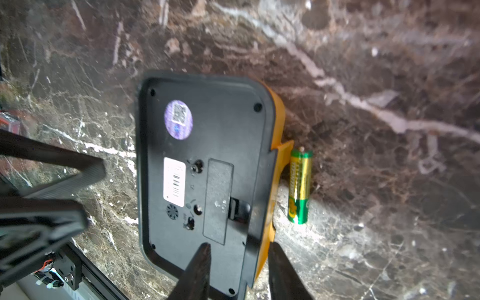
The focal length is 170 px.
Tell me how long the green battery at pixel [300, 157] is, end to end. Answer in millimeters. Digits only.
49

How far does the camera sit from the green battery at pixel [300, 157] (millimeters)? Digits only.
107

